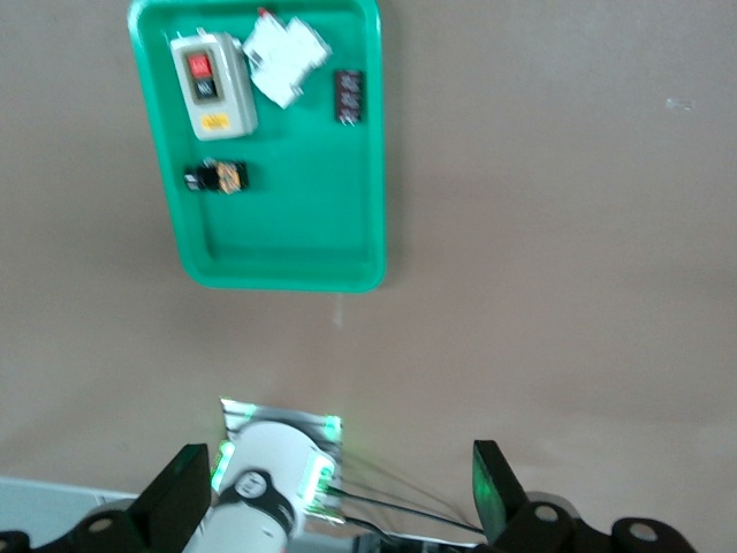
measured depth of pixel (577, 358): 0.593 meters
measured depth of pixel (606, 257): 0.528 meters
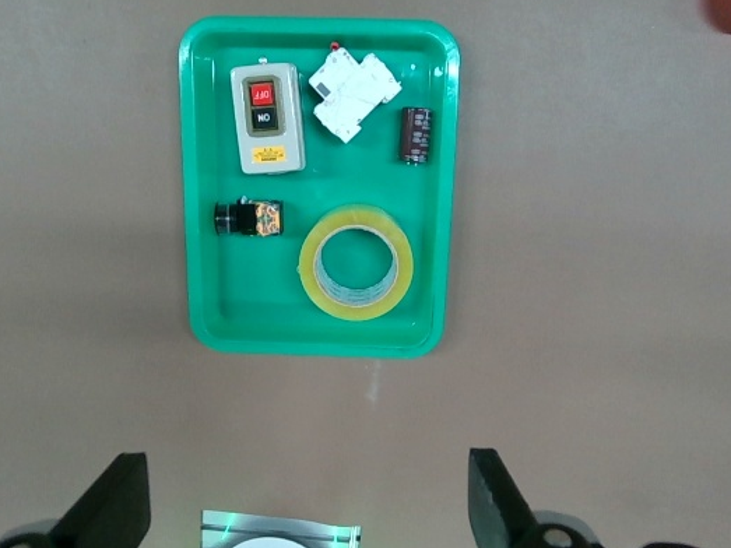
measured depth of pixel (351, 129): 0.503 meters
measured depth of pixel (721, 211): 0.562 meters
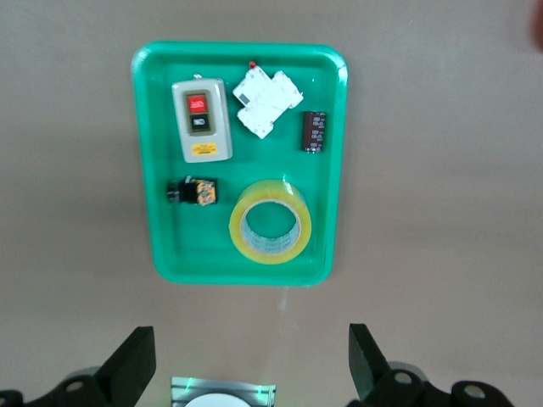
measured depth of pixel (383, 142): 0.453 meters
measured depth of pixel (201, 152): 0.409 meters
